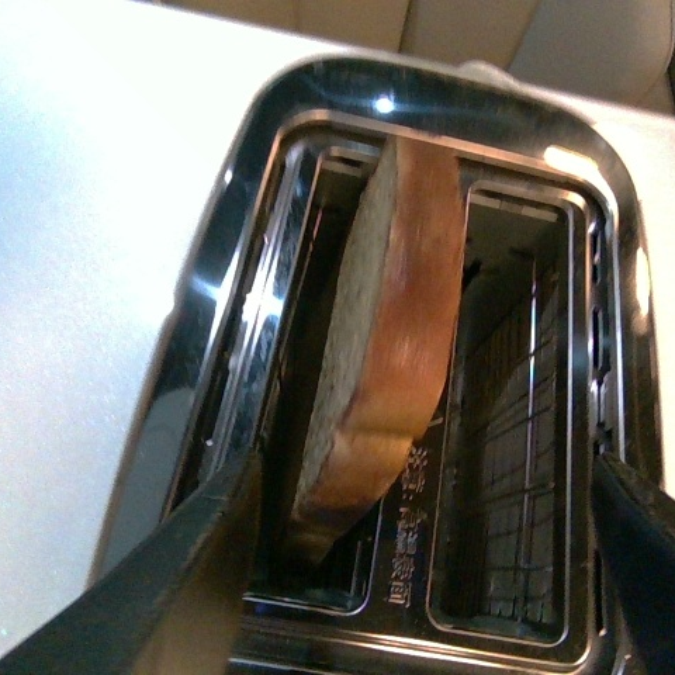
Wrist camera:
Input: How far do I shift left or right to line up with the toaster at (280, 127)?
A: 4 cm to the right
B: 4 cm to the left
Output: B
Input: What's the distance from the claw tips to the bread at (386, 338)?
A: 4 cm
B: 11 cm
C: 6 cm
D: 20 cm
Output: A
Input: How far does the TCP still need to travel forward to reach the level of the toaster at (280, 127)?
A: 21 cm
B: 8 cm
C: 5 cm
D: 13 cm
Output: D
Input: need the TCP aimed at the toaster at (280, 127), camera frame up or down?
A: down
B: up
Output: B
